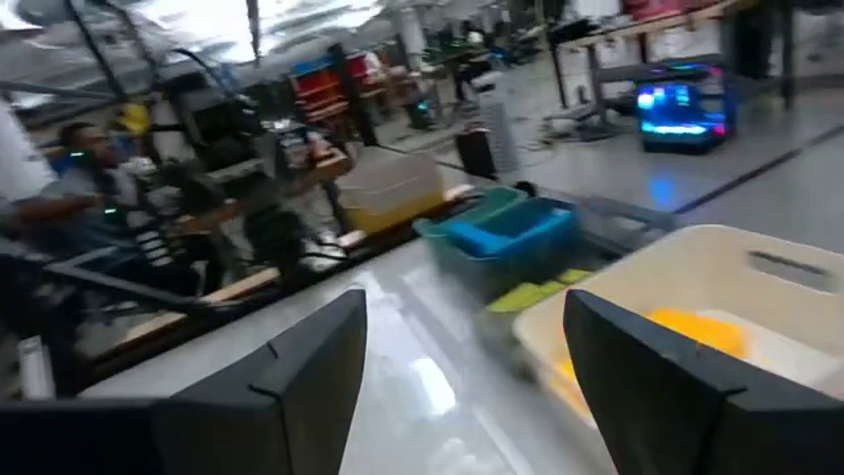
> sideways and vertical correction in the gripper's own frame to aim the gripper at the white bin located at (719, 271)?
23.9cm to the right, then 9.4cm down
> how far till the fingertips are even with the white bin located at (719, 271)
23.0cm
